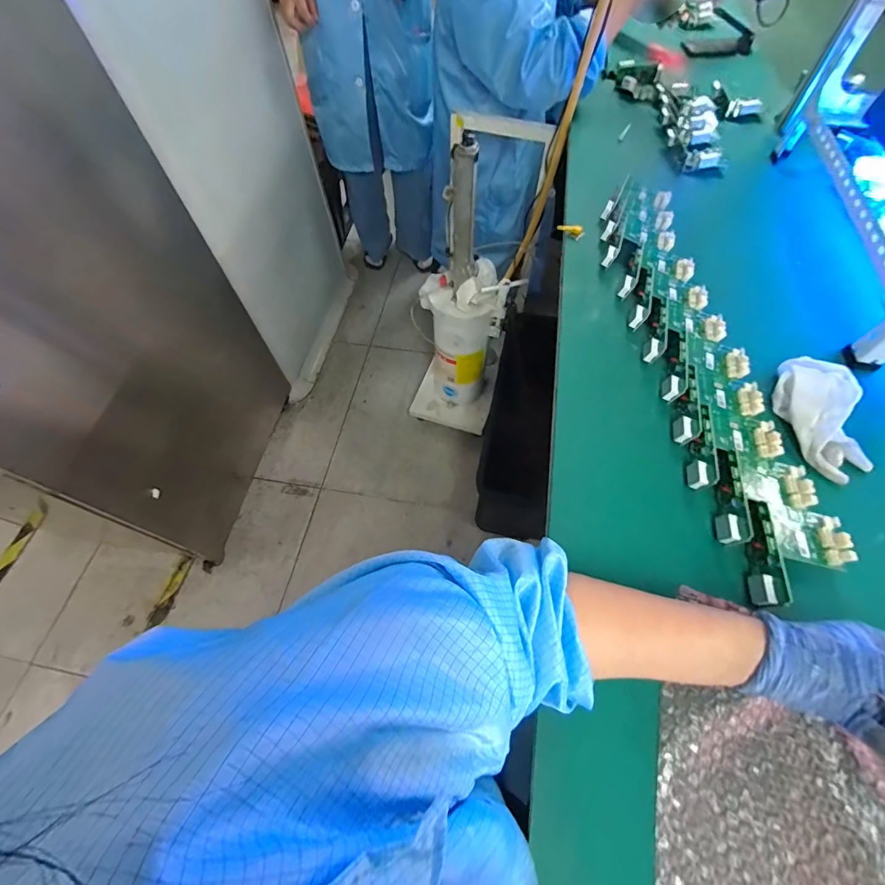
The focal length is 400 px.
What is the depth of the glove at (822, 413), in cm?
46.2
